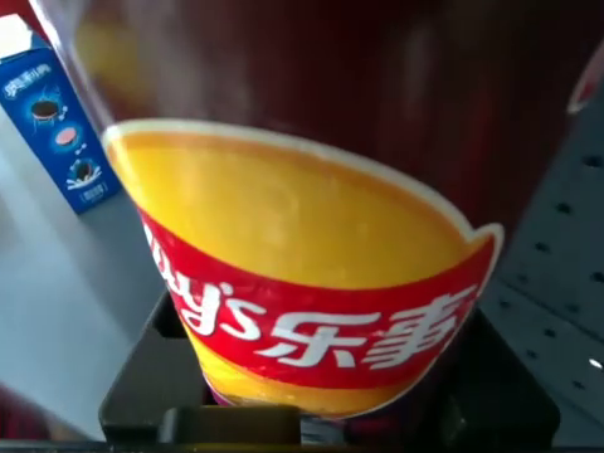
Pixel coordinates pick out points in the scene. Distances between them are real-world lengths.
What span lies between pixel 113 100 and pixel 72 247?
370mm

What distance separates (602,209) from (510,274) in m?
0.056

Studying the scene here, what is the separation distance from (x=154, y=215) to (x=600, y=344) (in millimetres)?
189

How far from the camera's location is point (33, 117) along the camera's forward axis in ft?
0.977

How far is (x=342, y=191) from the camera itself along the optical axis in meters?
0.043

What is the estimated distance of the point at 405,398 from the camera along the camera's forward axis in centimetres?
7.4

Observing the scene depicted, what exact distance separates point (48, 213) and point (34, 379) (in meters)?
0.178

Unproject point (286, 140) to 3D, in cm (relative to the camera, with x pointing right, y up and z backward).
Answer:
(-0.2, 0.8, -4.0)

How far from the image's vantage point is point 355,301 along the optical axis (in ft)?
0.175

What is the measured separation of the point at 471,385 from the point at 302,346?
40 millimetres

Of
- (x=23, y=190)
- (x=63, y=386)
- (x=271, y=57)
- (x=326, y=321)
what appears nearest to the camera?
(x=271, y=57)

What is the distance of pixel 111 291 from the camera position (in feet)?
1.065

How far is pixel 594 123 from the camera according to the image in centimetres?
12.9

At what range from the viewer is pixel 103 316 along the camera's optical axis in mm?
309

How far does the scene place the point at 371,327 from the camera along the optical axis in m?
0.057

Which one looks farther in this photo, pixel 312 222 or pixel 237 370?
pixel 237 370

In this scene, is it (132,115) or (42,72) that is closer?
(132,115)

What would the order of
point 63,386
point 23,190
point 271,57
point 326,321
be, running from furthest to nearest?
point 23,190, point 63,386, point 326,321, point 271,57

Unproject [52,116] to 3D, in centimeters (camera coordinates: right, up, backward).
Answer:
(-19.4, 8.6, -30.5)

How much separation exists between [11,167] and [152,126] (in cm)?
51.5

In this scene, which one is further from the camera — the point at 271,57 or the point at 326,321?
the point at 326,321

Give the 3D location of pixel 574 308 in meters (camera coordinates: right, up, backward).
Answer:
(0.111, -0.034, -0.174)

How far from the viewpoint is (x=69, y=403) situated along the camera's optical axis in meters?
0.264
